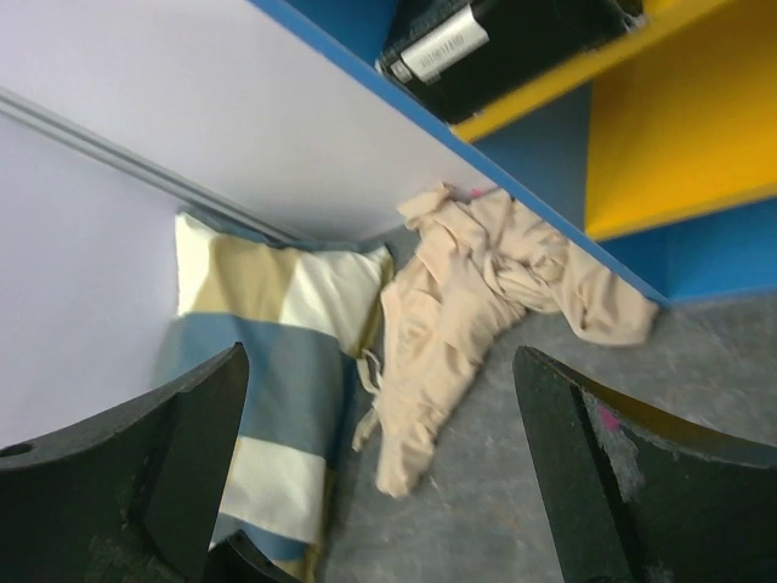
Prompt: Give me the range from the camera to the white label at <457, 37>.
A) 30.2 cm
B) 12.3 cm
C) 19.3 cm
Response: C) 19.3 cm

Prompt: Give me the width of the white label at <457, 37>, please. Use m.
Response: 0.015 m.

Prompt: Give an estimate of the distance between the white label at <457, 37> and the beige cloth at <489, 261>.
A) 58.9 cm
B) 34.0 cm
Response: B) 34.0 cm

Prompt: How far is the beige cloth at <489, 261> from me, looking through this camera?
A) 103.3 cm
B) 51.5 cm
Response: B) 51.5 cm

